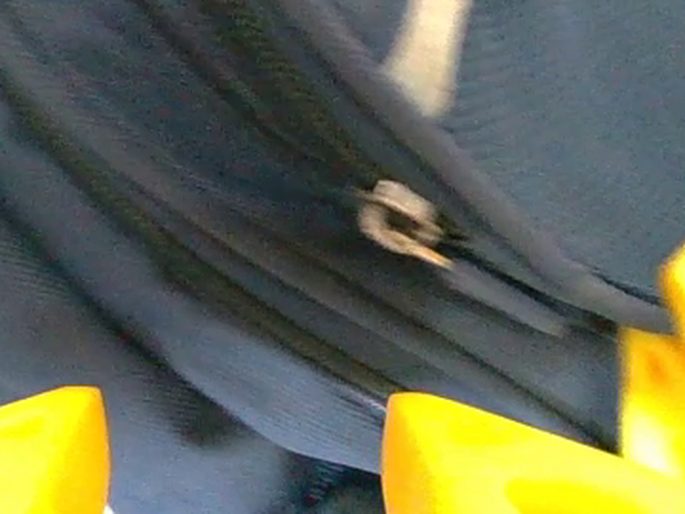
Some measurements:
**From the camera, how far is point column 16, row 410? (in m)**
0.080 m.

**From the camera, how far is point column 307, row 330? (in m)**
0.120 m.

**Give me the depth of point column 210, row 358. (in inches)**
4.9 in.

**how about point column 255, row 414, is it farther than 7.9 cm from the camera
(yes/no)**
Yes.

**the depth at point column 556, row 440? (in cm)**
8.2 cm.

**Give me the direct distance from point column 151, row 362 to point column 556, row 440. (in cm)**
7.3 cm.

